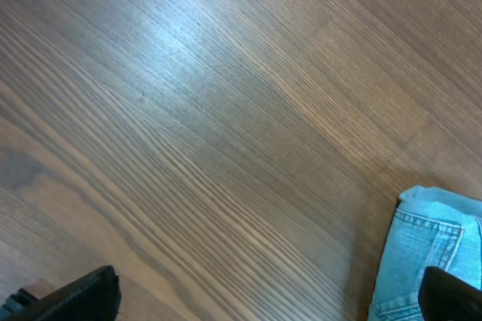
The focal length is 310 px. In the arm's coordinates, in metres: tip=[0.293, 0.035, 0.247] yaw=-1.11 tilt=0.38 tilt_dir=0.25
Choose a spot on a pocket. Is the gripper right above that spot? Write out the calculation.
Pocket: pixel (423, 239)
Where the gripper would land: (251, 182)
Gap right in the image ≈ 0.171 m
Gap up in the image ≈ -0.049 m
Image right, in the arm's axes = (cos(yaw), sin(yaw)) = (cos(-1.11), sin(-1.11)) = (0.445, -0.896)
Image up, in the arm's axes = (-sin(yaw), cos(yaw)) = (0.896, 0.445)
Move = gap right × image right + gap up × image up = 0.171 × (0.445, -0.896) + (-0.049) × (0.896, 0.445) = (0.032, -0.175) m
New position = tip + move = (0.293, 0.035) + (0.032, -0.175) = (0.325, -0.140) m
Distance to move = √(0.032² + (-0.175)²) = 0.178 m
Lined up (within 0.02 m)? 0.178 ≥ 0.02, so no
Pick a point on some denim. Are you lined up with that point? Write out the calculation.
Denim: pixel (455, 233)
Where the gripper would land: (251, 182)
Gap right in the image ≈ 0.193 m
Gap up in the image ≈ -0.039 m
Image right, in the arm's axes = (cos(yaw), sin(yaw)) = (cos(-1.11), sin(-1.11)) = (0.445, -0.896)
Image up, in the arm's axes = (-sin(yaw), cos(yaw)) = (0.896, 0.445)
Move = gap right × image right + gap up × image up = 0.193 × (0.445, -0.896) + (-0.039) × (0.896, 0.445) = (0.051, -0.190) m
New position = tip + move = (0.293, 0.035) + (0.051, -0.190) = (0.344, -0.155) m
Distance to move = √(0.051² + (-0.190)²) = 0.197 m
Lined up (within 0.02 m)? 0.197 ≥ 0.02, so no
